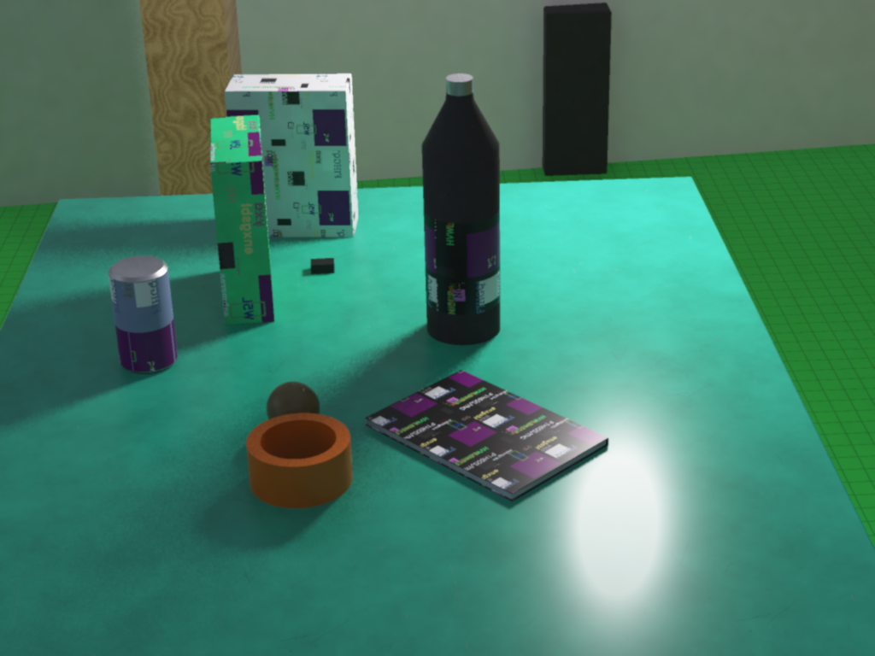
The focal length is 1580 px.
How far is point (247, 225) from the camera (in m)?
1.855
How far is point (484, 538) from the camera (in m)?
1.500
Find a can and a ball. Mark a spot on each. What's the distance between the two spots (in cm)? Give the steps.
Can: at (143, 314), depth ≈ 176.7 cm
Ball: at (292, 400), depth ≈ 164.4 cm
Offset in the image plane ≈ 20.0 cm
Depth offset = 176.7 − 164.4 = 12.3 cm
Straight-line distance = √(offset in the image plane² + depth offset²) = √(20.0² + 12.3²) = 23.5 cm
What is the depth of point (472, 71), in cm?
452.3
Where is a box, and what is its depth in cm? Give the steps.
Location: (241, 219)
Edge pixels: (232, 117), (248, 323)
Apparent span = √((248 − 232)² + (323 − 117)²) = 207 px
True span ≈ 25.6 cm
Distance from the camera = focal length × true span ÷ apparent span = 1580 × 25.6 ÷ 207 = 195.4 cm
